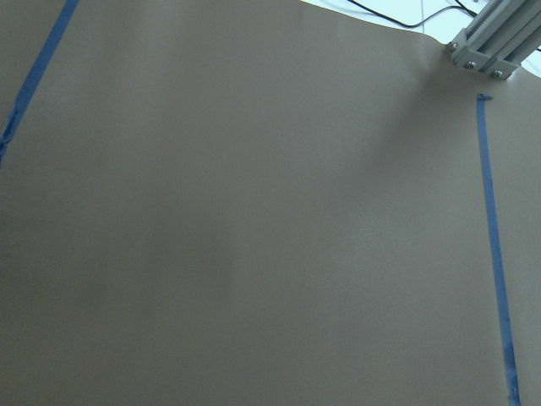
Estimate how far from the lens the point at x=412, y=120 is. Tell me briefly.
=> The point at x=412, y=120 sits 0.375 m from the camera.
distance the point at x=412, y=120 and the point at x=4, y=328
Tell me briefly.
=> Measured in 3D, the distance from the point at x=412, y=120 to the point at x=4, y=328 is 0.361 m.
Between the point at x=355, y=171 and the point at x=392, y=49, how far is it? Tell me briefly.
=> The point at x=392, y=49 and the point at x=355, y=171 sit about 0.159 m from each other.
Tell me how far into the scene the point at x=335, y=39 sits, measured from the camera. Tell me briefly.
=> The estimated depth of the point at x=335, y=39 from the camera is 0.393 m.
Work out how far the point at x=4, y=328 is from the camera's viewpoint. Tell me briefly.
=> The camera sees the point at x=4, y=328 at a depth of 0.233 m.
Give the depth of the point at x=355, y=171 relative to the camera. Tell me briefly.
=> Along the camera's viewing axis, the point at x=355, y=171 is 0.336 m out.
What's the range from the camera to the point at x=392, y=49? Tell me briefly.
=> The camera sees the point at x=392, y=49 at a depth of 0.407 m.
Guess how far the point at x=150, y=65 is from the lens. Tell me briefly.
=> The estimated depth of the point at x=150, y=65 from the camera is 0.330 m.
